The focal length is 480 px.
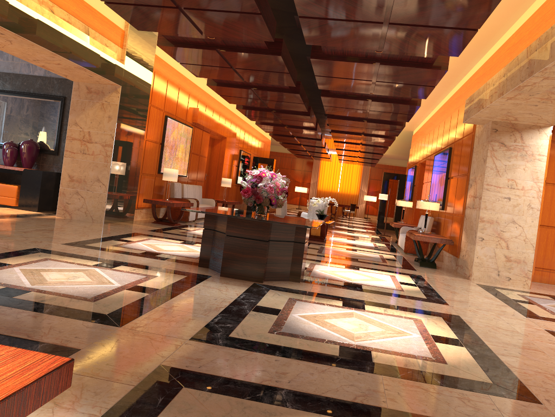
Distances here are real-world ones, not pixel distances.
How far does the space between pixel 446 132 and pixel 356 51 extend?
550 centimetres

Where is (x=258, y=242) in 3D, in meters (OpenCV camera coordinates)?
(-0.22, 0.63, 5.62)

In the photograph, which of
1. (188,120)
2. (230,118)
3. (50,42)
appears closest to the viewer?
(50,42)

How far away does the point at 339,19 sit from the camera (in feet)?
19.6

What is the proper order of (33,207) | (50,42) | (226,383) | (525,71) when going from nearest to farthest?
1. (226,383)
2. (525,71)
3. (50,42)
4. (33,207)

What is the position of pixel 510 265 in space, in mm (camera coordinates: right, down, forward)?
(3907, 1273, 8060)

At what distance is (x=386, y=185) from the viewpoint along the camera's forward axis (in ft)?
69.4

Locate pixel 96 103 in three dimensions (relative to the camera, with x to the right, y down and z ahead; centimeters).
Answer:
(-360, -171, 956)

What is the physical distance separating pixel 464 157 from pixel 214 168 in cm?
975

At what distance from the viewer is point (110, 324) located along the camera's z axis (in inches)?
135

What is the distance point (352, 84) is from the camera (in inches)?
361

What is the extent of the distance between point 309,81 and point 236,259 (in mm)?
8482

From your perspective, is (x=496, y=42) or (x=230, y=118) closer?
(x=496, y=42)

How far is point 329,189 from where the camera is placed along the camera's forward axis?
32.9 metres

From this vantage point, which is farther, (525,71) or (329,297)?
(525,71)

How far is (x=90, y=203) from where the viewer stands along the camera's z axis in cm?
953

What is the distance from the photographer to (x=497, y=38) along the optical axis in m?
8.30

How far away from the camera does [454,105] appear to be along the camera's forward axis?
11504mm

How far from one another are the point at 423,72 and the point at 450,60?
2504mm

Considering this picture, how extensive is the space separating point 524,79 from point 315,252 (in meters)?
4.91

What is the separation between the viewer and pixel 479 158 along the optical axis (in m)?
8.61

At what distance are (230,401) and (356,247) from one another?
9041 mm

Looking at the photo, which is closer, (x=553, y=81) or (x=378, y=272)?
(x=553, y=81)
